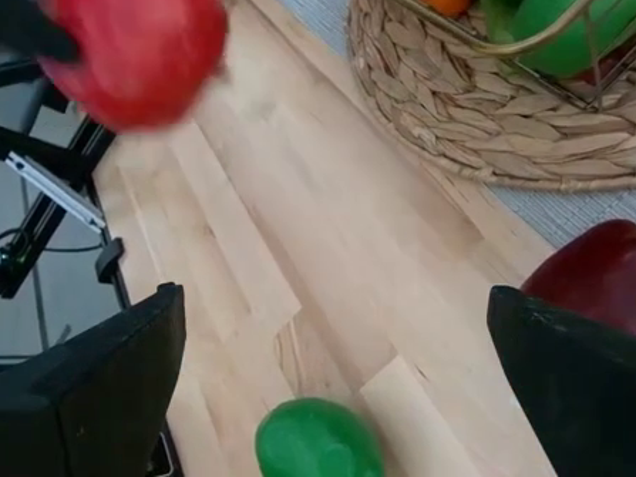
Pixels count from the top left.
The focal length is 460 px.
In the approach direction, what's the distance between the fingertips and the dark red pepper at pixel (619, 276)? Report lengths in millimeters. 76 mm more.
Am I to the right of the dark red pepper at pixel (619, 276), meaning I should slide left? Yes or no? no
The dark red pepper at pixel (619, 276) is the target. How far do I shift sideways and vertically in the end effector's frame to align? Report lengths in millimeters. You'd move 123 mm right and 32 mm down.
